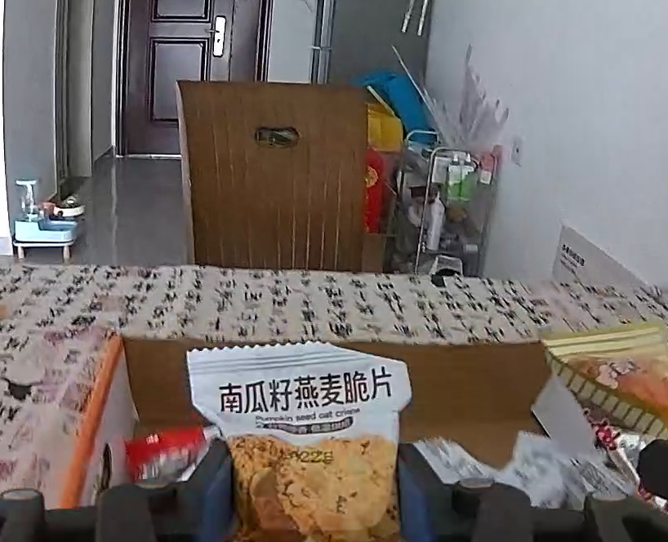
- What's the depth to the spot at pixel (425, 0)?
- The depth is 2.87 meters.
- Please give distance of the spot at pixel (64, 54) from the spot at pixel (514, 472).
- They're about 3.66 meters apart.
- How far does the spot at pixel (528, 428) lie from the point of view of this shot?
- 0.44 meters from the camera.
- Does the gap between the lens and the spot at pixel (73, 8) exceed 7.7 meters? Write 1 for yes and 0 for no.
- 0
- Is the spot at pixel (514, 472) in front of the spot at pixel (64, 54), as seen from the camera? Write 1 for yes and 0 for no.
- 1
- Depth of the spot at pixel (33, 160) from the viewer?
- I'd say 2.84 meters.
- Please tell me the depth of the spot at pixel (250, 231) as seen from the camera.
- 1.21 meters.
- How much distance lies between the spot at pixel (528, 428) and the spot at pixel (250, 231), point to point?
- Approximately 0.85 meters.
